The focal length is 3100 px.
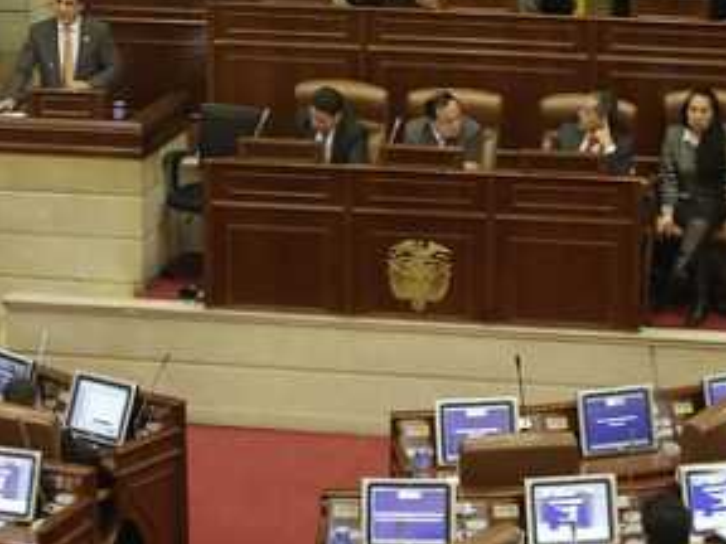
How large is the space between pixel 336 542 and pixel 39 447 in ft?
4.71

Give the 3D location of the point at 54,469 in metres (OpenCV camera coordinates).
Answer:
(-1.28, 0.82, 12.83)

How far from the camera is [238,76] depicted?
1773 centimetres

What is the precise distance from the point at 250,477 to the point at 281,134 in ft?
8.82

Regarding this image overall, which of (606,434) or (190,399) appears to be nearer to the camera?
(606,434)

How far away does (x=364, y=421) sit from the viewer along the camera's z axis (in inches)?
639

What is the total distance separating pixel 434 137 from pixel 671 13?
1.87 meters

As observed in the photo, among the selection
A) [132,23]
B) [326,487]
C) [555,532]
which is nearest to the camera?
[555,532]

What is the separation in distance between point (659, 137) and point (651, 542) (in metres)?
5.56

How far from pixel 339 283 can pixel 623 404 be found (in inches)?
116

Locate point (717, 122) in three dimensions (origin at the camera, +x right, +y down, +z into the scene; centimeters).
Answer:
(185, -79, 1628)

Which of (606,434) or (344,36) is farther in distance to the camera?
(344,36)

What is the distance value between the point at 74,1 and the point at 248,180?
2102 millimetres

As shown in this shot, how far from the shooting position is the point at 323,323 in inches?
638

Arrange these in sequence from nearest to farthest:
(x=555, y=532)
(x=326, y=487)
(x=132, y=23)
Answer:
(x=555, y=532), (x=326, y=487), (x=132, y=23)

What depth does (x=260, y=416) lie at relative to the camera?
16345 mm

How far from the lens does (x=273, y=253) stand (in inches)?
643

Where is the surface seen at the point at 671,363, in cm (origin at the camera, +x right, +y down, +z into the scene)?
(159, 47, 1599)

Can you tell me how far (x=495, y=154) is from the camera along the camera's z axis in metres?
16.3

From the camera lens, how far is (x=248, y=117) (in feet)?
55.5

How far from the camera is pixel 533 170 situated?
16023 millimetres

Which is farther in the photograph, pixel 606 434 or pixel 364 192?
pixel 364 192

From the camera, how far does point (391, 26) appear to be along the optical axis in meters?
17.5
